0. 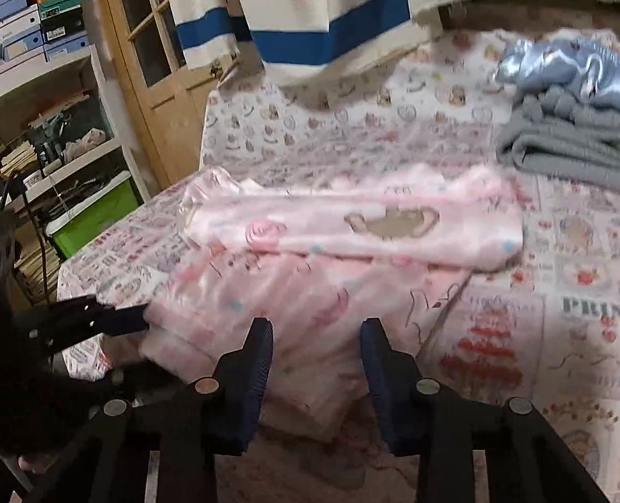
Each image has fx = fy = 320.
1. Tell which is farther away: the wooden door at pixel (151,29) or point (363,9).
the wooden door at pixel (151,29)
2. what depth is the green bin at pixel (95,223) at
about 1066 millimetres
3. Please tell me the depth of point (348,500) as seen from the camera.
about 93 millimetres
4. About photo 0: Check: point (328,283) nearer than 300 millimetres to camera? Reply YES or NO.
YES
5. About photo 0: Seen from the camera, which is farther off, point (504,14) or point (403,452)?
point (504,14)
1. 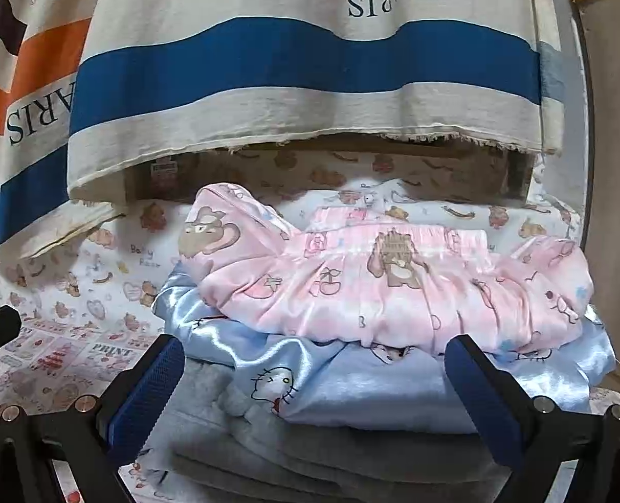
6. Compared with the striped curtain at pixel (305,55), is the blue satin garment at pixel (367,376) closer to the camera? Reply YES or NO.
YES
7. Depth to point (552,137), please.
about 234 millimetres
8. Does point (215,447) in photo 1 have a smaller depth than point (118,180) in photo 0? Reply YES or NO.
YES
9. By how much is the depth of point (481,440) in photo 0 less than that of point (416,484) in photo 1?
49 millimetres
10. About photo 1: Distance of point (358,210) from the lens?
about 198 millimetres
